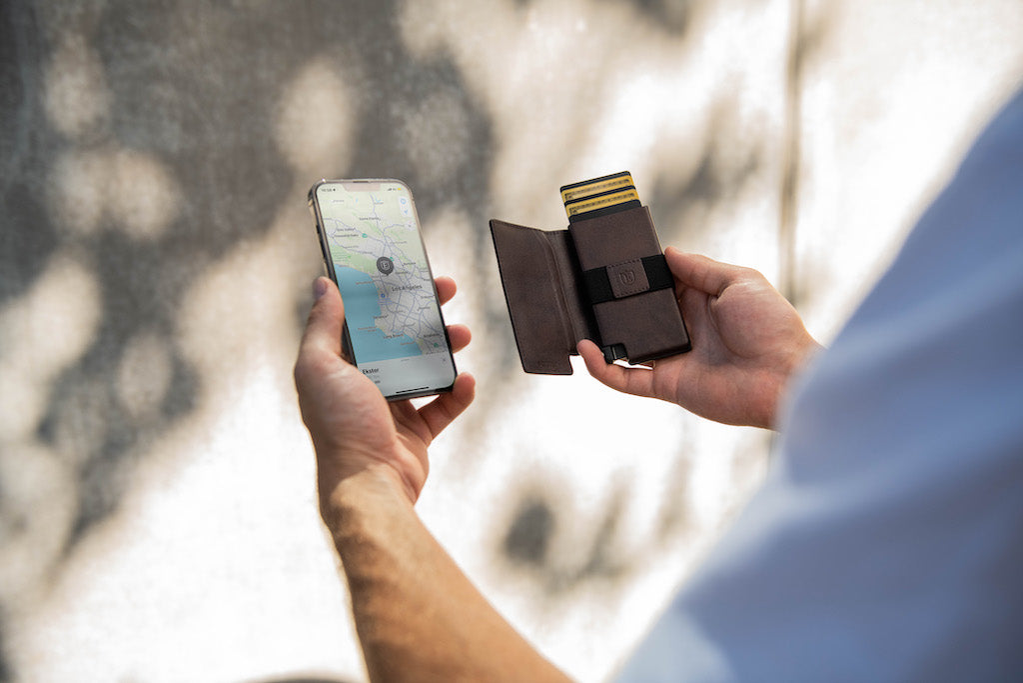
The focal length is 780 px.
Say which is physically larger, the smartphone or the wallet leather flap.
smartphone
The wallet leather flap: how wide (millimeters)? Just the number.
49
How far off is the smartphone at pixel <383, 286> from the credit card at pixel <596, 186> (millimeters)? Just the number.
169
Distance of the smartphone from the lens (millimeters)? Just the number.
475
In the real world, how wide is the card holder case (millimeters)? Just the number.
124
